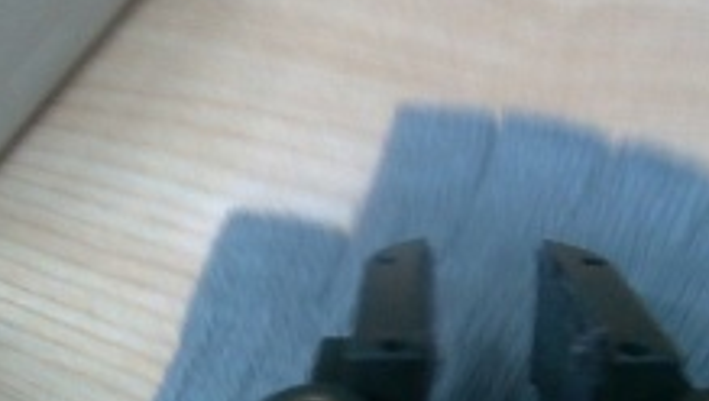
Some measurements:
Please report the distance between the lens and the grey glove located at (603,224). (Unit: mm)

Close to 131 mm.

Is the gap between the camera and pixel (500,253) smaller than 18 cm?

Yes

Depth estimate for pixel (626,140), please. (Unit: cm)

Pixel (626,140) sits about 15.3 cm away.

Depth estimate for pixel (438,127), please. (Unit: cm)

I'd say 16.0 cm.

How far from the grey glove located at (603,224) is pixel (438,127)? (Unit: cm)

Straight line: 4.6 cm.

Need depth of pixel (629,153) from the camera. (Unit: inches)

It's about 5.5 in away.

